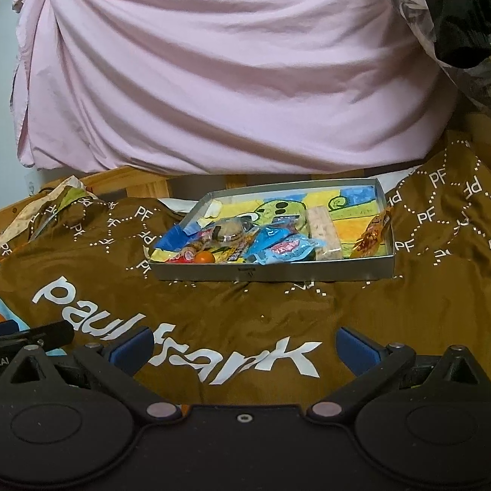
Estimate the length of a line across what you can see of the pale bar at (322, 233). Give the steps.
True size ~ 3.6 cm
Opposite edges: (310, 236), (336, 230)
Apparent size = sqrt((336 - 310)**2 + (236 - 230)**2) = 27 px
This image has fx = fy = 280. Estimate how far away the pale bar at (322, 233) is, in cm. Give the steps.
Distance from the camera = focal length * true size / apparent size = 280 * 3.6 / 27 = 37.3 cm
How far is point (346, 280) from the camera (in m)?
0.321
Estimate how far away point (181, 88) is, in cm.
52.3
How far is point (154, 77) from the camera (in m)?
0.511
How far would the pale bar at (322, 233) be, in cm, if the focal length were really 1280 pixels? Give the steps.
Distance from the camera = focal length * true size / apparent size = 1280 * 3.6 / 27 = 170.7 cm
